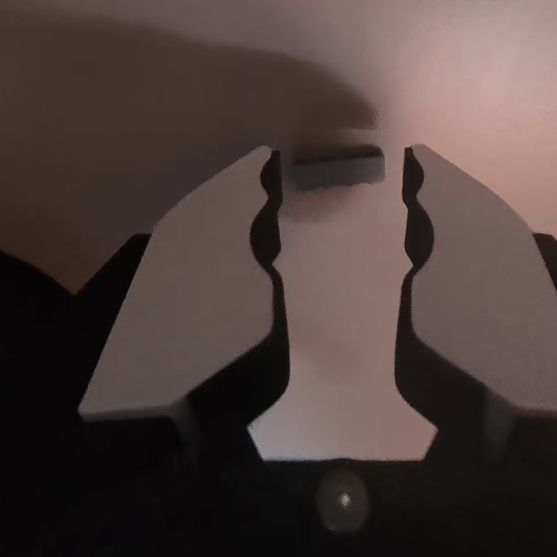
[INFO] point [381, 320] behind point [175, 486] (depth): 14.7 centimeters
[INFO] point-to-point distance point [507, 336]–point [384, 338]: 14.4 centimeters
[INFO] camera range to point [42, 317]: 18.7 centimeters
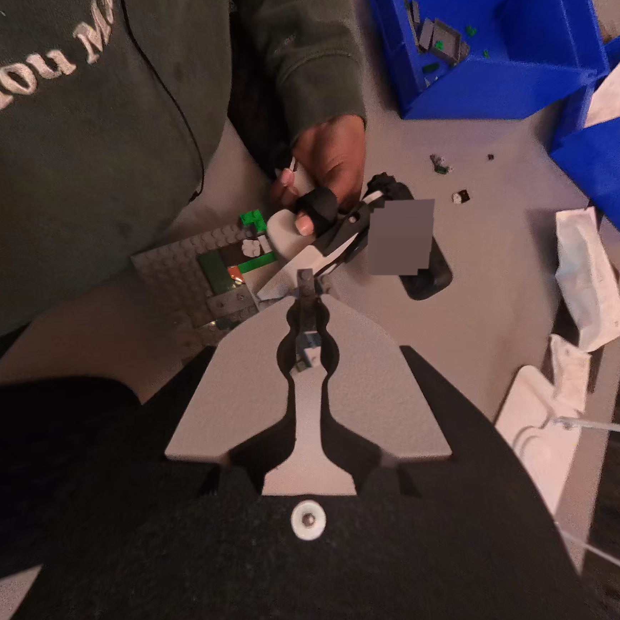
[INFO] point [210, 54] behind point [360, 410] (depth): 14.7 centimeters
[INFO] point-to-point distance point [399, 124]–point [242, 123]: 21.5 centimeters
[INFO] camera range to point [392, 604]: 3.9 centimeters
